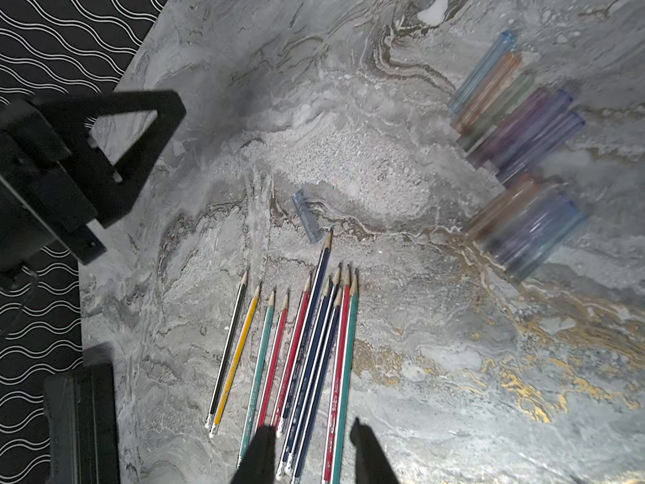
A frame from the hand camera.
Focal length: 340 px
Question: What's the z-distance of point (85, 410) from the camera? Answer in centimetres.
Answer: It's about 53.3 centimetres away.

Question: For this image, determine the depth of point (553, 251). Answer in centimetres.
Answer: It's about 18.7 centimetres away.

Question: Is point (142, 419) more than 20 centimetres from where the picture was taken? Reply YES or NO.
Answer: YES.

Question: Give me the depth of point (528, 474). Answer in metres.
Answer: Maybe 0.187 metres.

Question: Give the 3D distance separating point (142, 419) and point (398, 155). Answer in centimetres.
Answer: The distance is about 50.7 centimetres.

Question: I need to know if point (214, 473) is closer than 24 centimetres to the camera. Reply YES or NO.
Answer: NO.

